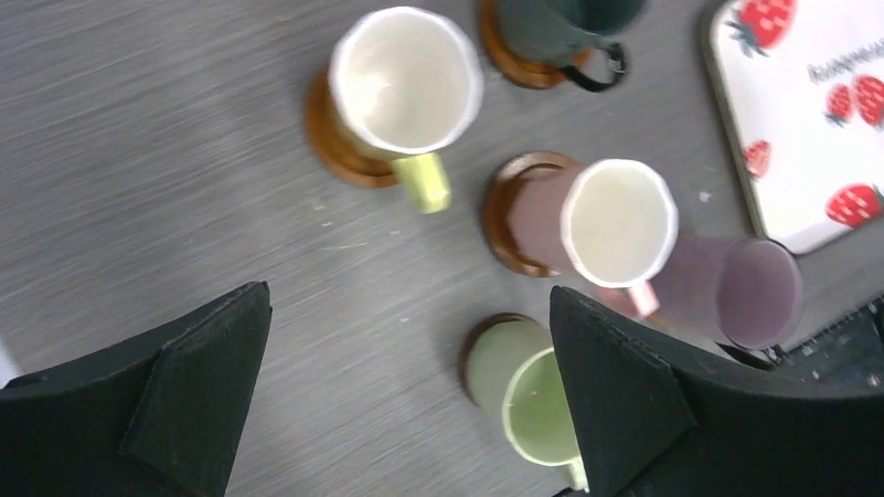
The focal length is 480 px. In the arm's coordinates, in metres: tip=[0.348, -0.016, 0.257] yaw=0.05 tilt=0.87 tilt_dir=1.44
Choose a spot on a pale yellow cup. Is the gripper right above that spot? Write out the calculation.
Pale yellow cup: pixel (407, 76)
Where the gripper would land: (349, 251)
Error right in the image ≈ 0.038 m
Error up in the image ≈ 0.128 m
Image right, in the arm's axes = (cos(yaw), sin(yaw)) = (cos(0.05), sin(0.05)) = (0.999, 0.050)
Image up, in the arm's axes = (-sin(yaw), cos(yaw)) = (-0.050, 0.999)
Move = error right × image right + error up × image up = 0.038 × (0.999, 0.050) + 0.128 × (-0.050, 0.999) = (0.032, 0.130) m
Target = tip + move = (0.348, -0.016) + (0.032, 0.130) = (0.380, 0.114) m
Distance to move = √(0.032² + 0.130²) = 0.134 m
Lined up (within 0.02 m)? 0.134 ≥ 0.02, so no
